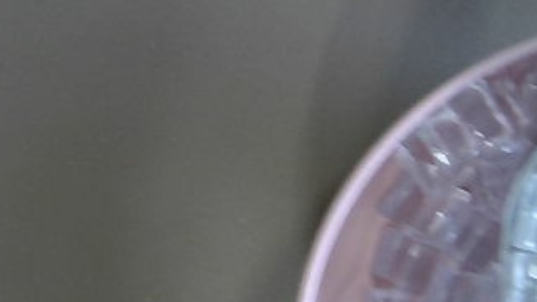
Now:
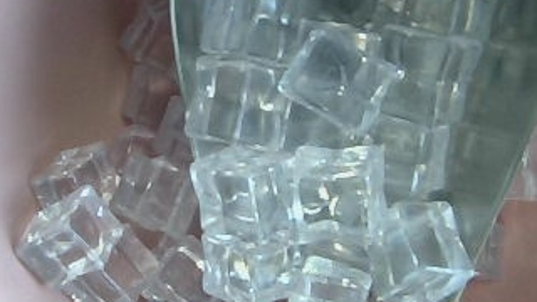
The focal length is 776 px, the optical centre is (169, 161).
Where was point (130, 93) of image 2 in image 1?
[381, 253]
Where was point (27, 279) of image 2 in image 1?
out of view
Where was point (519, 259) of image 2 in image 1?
out of view
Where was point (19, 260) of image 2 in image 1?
out of view
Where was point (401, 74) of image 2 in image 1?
out of view
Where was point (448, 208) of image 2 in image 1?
out of view
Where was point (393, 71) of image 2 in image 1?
out of view
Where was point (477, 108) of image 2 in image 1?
out of view
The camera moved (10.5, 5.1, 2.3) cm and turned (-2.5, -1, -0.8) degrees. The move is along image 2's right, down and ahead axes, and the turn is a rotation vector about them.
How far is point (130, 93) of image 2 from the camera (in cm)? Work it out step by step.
In image 1: (381, 253)
Lens distortion: small
Corrected for the turn = (381, 253) rotated by (2.5, 1, 0.8) degrees = (394, 222)
Parallax in x = 394 - 130 = 264 px
Pixels from centre = 394 - 169 = 225 px
Depth = (focal length * move right - pixels from centre * move ahead) / parallax = (776 * 10.5 - 225 * 2.3) / 264 = (8148 - 517.5) / 264 = 7630.5 / 264 = 28.9 cm
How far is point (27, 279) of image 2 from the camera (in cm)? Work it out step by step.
In image 1: out of view, so can't triangulate
Depth ~ 24.5 cm
